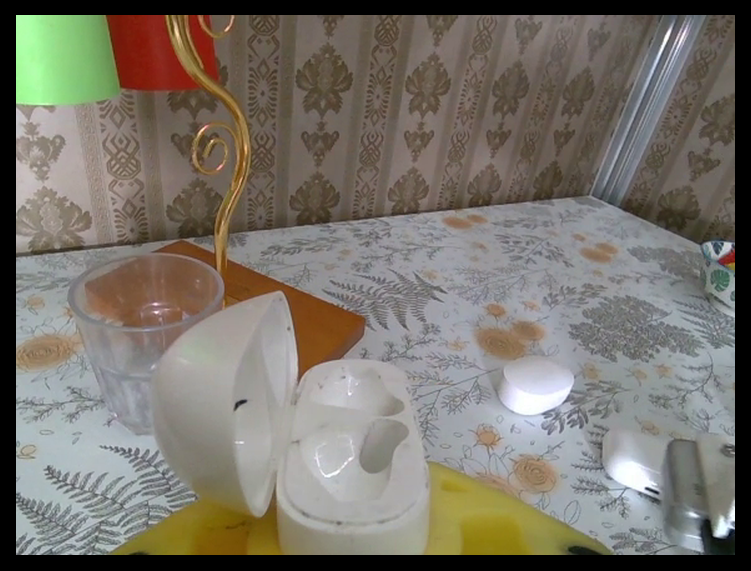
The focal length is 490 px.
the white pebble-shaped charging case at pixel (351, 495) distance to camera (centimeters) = 6.1
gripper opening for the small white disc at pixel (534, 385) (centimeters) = 5.5
